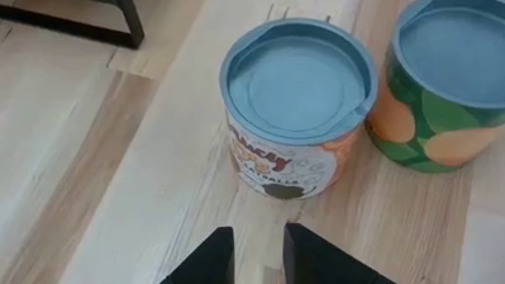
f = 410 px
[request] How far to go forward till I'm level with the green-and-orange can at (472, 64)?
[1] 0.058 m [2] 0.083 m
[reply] 2
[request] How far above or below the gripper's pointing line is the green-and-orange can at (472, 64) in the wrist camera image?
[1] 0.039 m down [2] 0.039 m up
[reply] 2
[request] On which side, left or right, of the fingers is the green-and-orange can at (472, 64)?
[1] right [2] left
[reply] 1
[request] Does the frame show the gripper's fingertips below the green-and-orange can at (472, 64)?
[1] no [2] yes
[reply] 2
